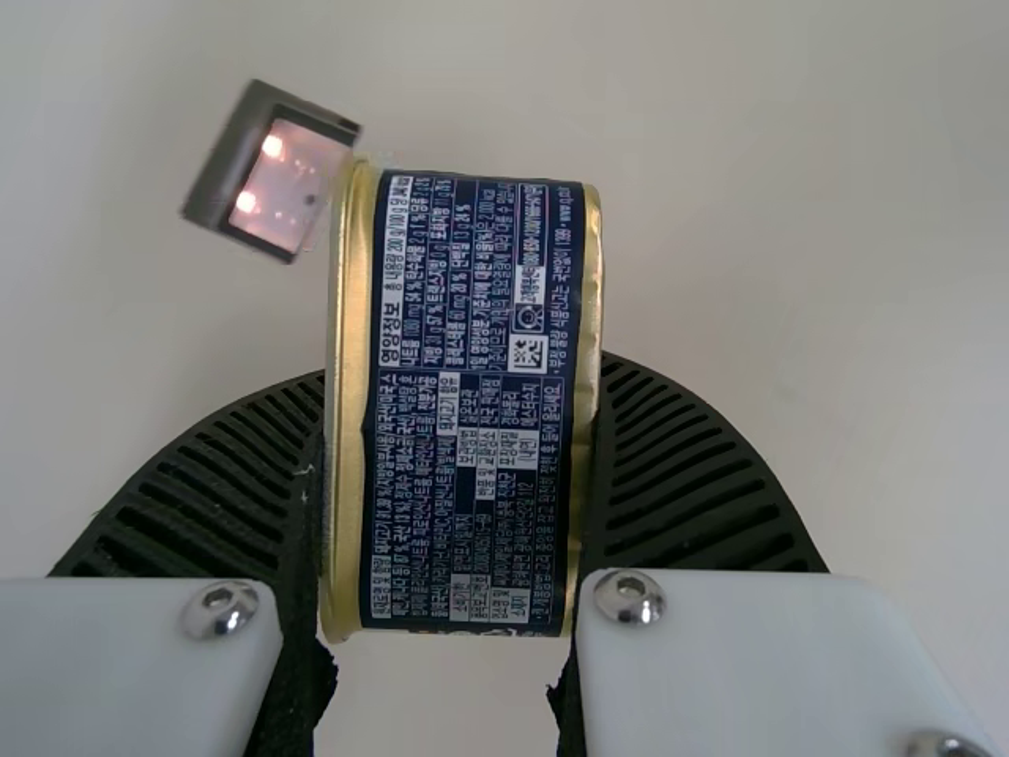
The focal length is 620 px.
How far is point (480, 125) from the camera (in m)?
0.24
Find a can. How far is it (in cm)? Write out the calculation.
Pixel: (467, 276)
Opposite edges: (454, 631), (470, 177)
Size in pixels = √((470 − 454)² + (631 − 177)²) = 454 px
Actual size ≈ 8.0 cm
Distance from the camera = focal length × actual size ÷ size in pixels = 620 × 8.0 ÷ 454 = 10.9 cm
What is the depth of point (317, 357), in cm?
23.4
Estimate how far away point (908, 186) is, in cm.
23.1
